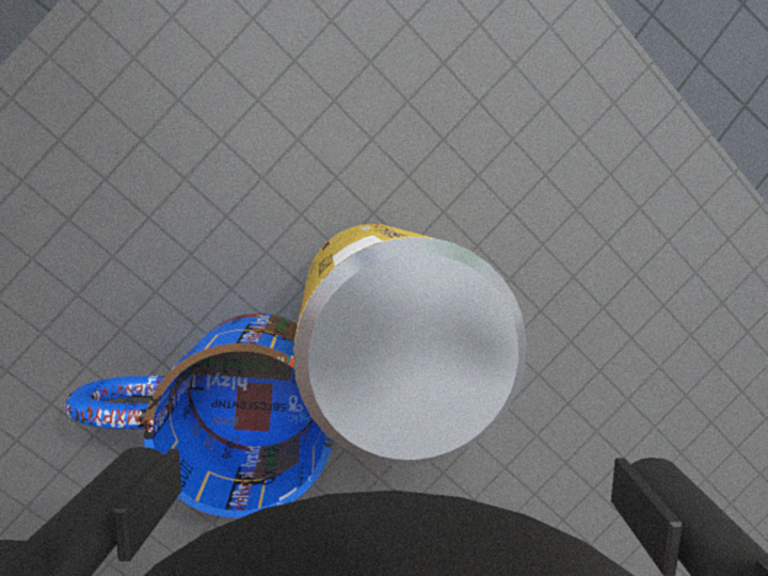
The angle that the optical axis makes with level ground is 79°.
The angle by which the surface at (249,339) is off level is 89°.
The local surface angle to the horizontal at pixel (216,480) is 90°.
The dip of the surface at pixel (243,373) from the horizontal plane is 0°.
